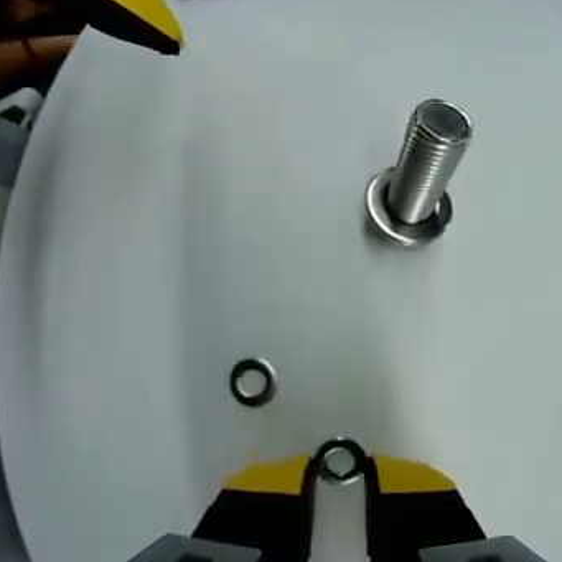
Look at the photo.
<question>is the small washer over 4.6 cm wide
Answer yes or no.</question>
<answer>No.</answer>
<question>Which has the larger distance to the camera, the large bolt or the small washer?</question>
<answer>small washer</answer>
